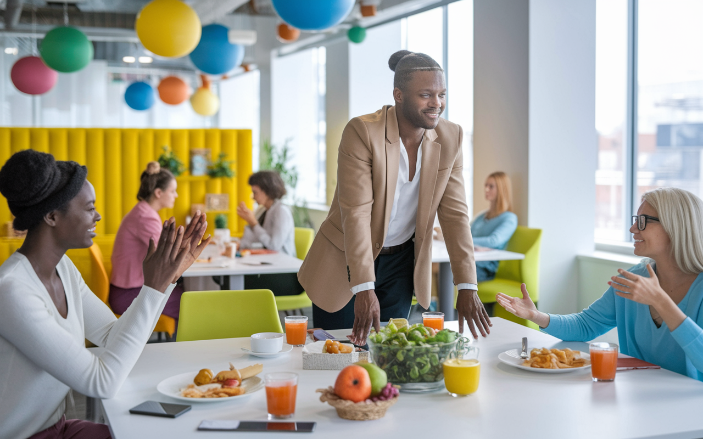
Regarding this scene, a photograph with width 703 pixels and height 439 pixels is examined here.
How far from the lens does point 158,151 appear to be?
6945 millimetres

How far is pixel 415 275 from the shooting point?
2186 millimetres

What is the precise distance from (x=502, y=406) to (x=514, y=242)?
3551 millimetres

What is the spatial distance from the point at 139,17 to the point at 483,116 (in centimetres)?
289

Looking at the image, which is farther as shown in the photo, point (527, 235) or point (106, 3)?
point (106, 3)

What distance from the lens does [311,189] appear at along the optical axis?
1018 cm

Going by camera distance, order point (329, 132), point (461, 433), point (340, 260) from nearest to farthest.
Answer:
point (461, 433)
point (340, 260)
point (329, 132)

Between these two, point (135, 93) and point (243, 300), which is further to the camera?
point (135, 93)

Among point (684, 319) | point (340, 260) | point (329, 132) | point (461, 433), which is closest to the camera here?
point (461, 433)

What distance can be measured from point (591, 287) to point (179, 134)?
4.51 metres

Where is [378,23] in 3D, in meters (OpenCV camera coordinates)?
(0.32, -2.32, 7.53)

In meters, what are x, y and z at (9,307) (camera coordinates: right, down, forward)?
(-0.75, 0.19, 1.40)

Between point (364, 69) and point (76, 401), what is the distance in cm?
580

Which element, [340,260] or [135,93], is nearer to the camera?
[340,260]

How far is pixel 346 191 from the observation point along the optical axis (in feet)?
6.57

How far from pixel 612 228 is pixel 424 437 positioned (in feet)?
15.0

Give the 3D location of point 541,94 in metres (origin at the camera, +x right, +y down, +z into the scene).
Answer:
(1.50, -0.99, 5.01)

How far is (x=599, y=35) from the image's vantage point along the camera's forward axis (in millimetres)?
5242

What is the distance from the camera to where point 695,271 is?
71.9 inches

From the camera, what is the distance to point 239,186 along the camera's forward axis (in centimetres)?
721

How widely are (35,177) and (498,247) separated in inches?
145

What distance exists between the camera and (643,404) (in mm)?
1416

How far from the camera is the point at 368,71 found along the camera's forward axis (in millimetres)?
8203
